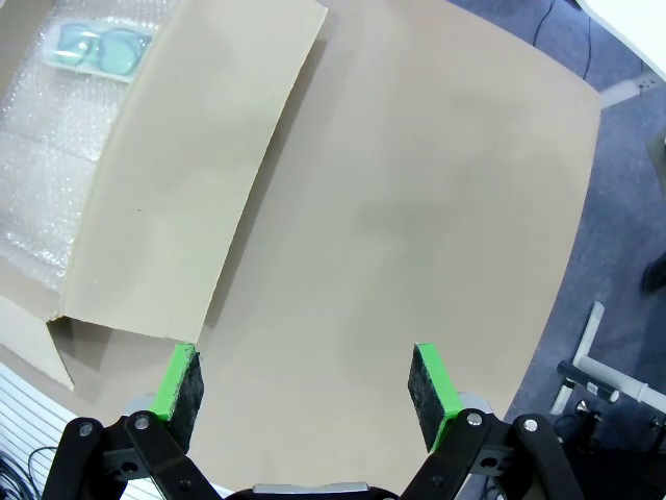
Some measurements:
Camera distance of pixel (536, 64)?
0.348 m from the camera.

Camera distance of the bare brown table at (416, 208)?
0.348 m from the camera.

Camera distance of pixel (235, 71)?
0.275 m from the camera.

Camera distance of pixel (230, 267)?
0.342 m from the camera.

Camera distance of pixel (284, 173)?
0.340 m from the camera.

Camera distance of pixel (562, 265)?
0.358 m from the camera.

